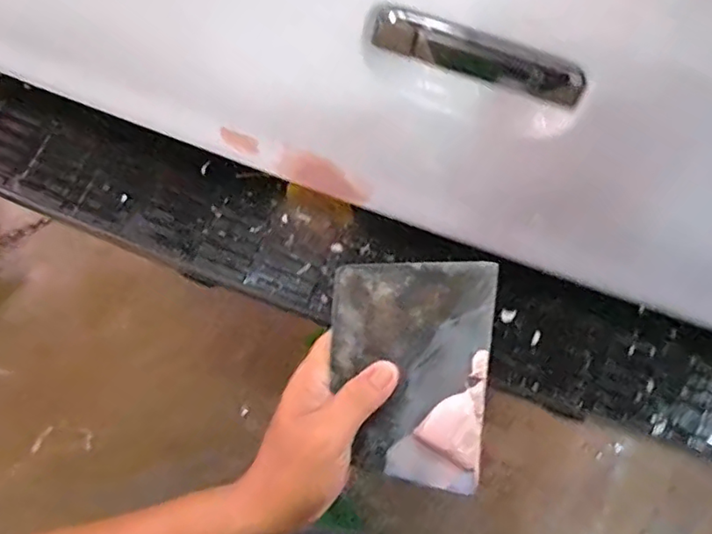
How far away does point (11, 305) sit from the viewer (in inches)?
64.17

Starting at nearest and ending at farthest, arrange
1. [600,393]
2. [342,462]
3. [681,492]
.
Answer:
[342,462] < [600,393] < [681,492]

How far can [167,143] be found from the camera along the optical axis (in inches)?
33.16

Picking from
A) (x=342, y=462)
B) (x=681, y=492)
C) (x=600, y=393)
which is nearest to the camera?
(x=342, y=462)

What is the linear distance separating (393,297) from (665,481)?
4.801 feet

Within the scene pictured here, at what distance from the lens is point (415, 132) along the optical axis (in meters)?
0.711

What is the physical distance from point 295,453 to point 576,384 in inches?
21.21

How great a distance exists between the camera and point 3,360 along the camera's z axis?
1.565 meters

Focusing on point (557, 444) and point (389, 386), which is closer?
point (389, 386)

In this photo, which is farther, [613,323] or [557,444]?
[557,444]

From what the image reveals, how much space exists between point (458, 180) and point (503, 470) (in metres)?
1.052

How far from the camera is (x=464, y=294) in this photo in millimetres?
357

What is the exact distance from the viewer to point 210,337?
1.607 m

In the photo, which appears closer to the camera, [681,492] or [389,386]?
[389,386]

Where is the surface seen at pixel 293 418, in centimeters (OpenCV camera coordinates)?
(-3.8, 9.3, 35.6)

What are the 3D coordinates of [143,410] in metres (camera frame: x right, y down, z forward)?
(-0.582, 0.393, 1.578)

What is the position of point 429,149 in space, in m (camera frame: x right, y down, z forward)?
(0.092, -0.147, 0.729)

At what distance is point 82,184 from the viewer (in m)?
0.829

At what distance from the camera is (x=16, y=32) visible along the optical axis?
0.907 metres

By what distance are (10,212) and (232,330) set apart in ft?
2.719

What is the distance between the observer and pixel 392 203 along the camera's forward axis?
76.8 centimetres

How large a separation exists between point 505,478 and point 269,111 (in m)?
1.222

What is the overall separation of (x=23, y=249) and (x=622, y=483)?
182.1cm
